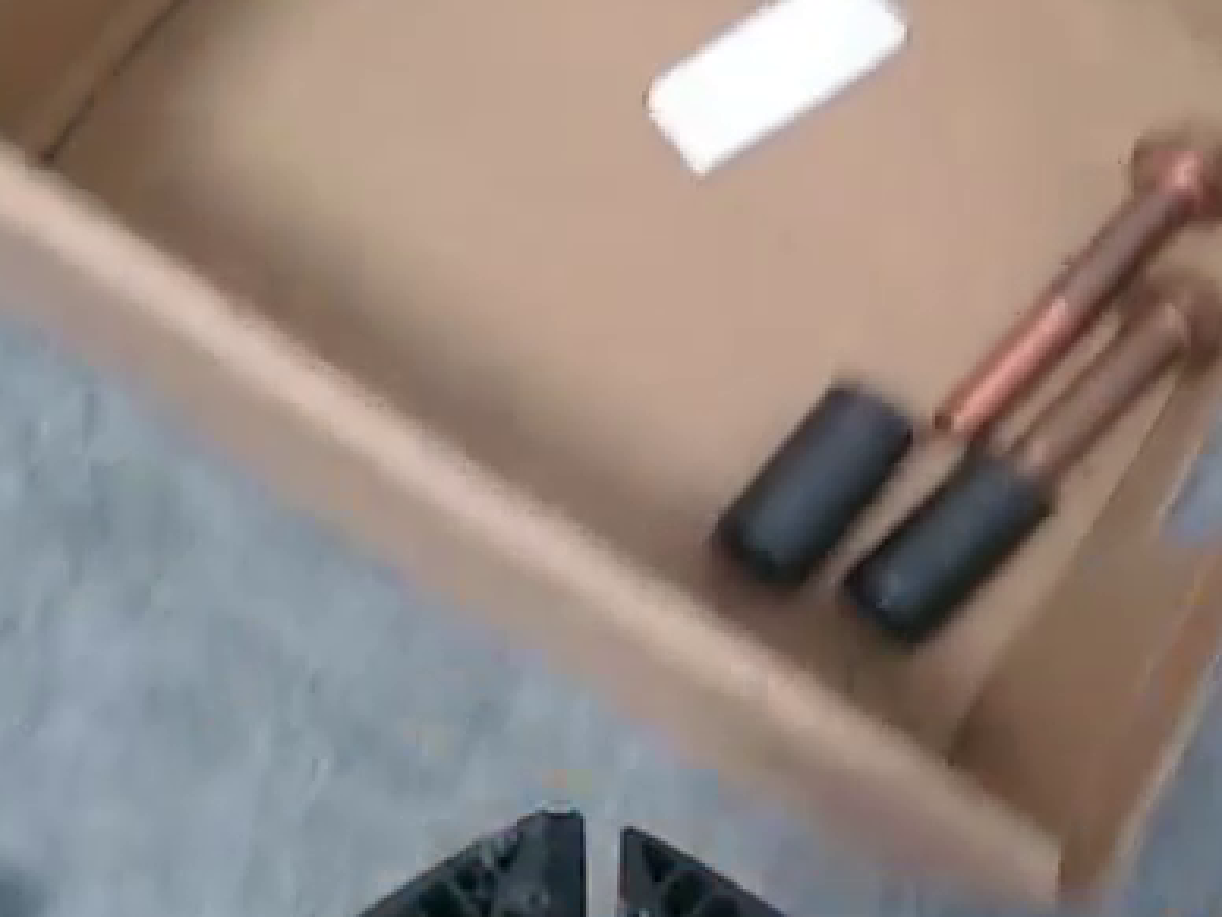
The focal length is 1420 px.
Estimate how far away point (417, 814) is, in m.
0.229
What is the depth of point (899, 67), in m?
0.265
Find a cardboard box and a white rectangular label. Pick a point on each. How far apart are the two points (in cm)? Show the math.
Cardboard box: pixel (451, 537), depth ~ 18.5 cm
White rectangular label: pixel (779, 67), depth ~ 25.9 cm
Difference in the image plane ~ 10.1 cm
Depth difference = 25.9 - 18.5 = 7.4 cm
Distance = sqrt(difference in the image plane**2 + depth difference**2) = sqrt(10.1**2 + 7.4**2) = 12.5 cm
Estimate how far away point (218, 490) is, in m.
0.231
